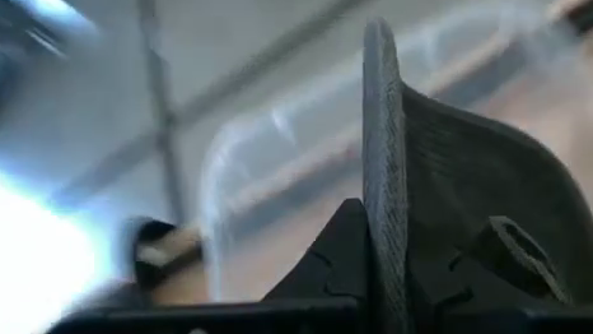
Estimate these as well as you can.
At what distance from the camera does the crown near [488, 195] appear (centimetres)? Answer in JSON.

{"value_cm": 13.0}

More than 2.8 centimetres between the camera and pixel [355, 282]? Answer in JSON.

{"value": true}

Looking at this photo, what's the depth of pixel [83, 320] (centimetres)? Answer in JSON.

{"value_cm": 3.8}

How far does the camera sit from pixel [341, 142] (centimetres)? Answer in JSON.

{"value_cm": 40.9}

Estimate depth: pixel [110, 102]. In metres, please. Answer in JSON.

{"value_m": 2.313}

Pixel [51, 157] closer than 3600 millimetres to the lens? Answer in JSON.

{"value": true}

